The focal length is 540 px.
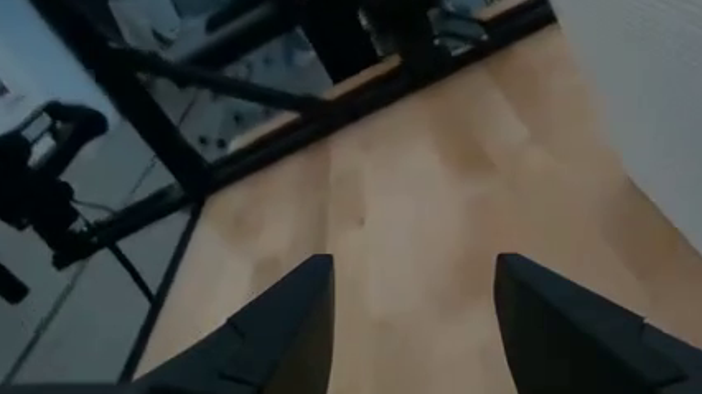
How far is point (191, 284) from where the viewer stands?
0.592 m

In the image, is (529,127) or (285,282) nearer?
(285,282)

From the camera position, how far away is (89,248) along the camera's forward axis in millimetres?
829

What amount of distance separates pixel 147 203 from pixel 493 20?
57.1cm

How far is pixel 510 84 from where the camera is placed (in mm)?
593

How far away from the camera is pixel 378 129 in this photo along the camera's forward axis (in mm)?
672

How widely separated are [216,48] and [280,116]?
341 mm

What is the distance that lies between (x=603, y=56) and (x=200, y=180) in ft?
1.977

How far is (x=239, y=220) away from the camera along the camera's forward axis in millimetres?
665

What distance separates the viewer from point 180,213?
30.54 inches

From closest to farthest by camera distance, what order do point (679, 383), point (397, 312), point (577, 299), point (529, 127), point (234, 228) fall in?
point (679, 383), point (577, 299), point (397, 312), point (529, 127), point (234, 228)

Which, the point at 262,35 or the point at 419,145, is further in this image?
the point at 262,35

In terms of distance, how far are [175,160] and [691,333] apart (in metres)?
0.644

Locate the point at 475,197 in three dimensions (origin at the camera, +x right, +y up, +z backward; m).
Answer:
(0.108, 0.000, -0.462)

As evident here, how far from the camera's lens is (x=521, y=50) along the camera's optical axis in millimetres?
649

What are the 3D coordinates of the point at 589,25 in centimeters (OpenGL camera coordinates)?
(12.6, 9.1, -27.7)

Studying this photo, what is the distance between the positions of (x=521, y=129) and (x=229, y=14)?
2.660 ft

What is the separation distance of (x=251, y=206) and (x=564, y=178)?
0.394 meters

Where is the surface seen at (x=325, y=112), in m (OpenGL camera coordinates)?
(-0.035, 0.116, -0.739)

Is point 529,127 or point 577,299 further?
point 529,127

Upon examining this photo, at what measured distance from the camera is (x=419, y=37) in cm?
66.9

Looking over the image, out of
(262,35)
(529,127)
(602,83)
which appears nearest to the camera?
(602,83)

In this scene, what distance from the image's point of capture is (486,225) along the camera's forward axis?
42.5 cm
